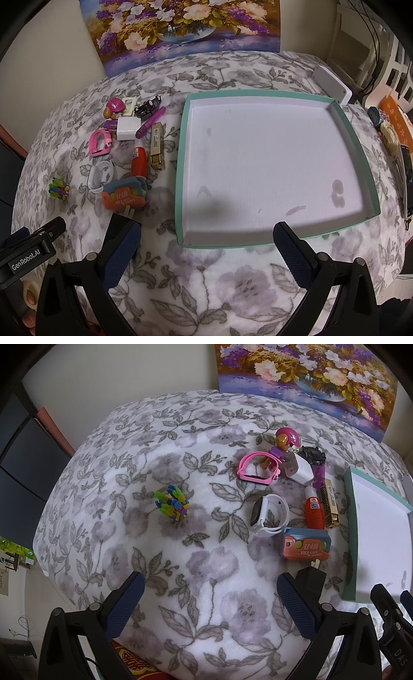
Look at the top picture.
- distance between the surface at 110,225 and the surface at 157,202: 71 millimeters
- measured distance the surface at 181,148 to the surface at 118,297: 230 millimeters
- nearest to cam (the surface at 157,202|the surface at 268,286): the surface at 268,286
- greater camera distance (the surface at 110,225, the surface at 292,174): the surface at 292,174
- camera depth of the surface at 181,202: 178 millimeters
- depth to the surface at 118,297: 149 millimeters
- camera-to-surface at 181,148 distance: 200 millimeters
